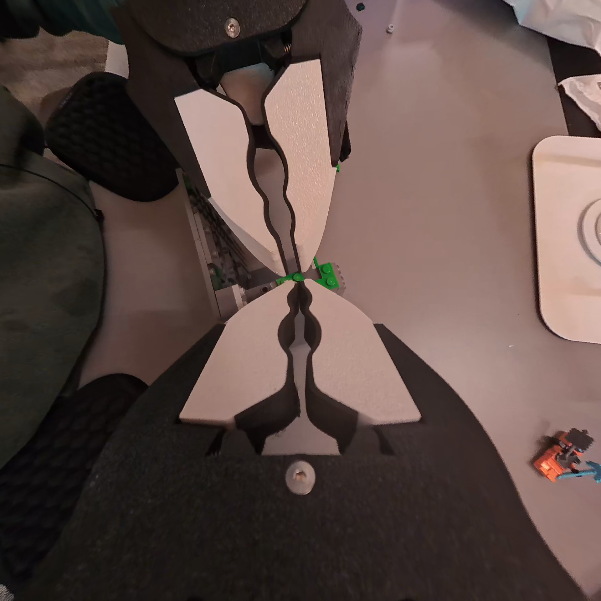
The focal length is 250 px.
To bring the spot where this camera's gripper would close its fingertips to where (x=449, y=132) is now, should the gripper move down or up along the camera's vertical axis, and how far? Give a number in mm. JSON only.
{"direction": "up", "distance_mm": 187}

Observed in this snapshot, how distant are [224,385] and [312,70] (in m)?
0.13

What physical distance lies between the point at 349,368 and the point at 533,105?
418mm

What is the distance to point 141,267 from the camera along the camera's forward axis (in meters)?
0.28

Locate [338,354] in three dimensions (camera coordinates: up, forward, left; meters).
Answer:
(-0.018, 0.083, -0.013)

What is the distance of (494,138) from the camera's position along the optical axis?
28.9cm

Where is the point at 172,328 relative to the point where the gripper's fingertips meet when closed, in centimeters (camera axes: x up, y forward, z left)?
(-3.8, 12.1, 13.4)

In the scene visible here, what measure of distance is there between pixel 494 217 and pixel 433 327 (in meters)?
0.14

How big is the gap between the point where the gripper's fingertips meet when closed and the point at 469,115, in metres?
0.33

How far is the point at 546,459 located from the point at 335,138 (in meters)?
0.31

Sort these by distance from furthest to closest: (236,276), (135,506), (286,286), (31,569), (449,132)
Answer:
(449,132) > (31,569) > (236,276) > (286,286) > (135,506)

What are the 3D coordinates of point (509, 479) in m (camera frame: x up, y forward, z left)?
(-0.038, 0.053, -0.044)

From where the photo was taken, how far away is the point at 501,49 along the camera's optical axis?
31.0 centimetres

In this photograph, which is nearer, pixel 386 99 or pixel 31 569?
pixel 31 569

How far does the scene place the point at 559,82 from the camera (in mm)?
298

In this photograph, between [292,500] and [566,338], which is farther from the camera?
[566,338]

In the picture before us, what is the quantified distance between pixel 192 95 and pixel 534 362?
1.111ft

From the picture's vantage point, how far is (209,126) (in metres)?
0.11

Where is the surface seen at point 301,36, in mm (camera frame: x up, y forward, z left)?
(106, 101, 0)

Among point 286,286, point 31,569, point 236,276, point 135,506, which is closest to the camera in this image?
point 135,506

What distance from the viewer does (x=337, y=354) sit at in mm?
83

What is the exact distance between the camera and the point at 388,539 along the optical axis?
42mm

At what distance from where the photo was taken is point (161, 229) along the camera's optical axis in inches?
11.27

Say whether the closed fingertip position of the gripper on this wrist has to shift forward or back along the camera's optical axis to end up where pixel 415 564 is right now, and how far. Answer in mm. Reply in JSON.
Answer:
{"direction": "back", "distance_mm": 105}

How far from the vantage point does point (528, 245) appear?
0.869 feet

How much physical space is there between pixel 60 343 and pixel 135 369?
0.218 feet

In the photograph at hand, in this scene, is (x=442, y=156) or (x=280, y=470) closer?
(x=280, y=470)
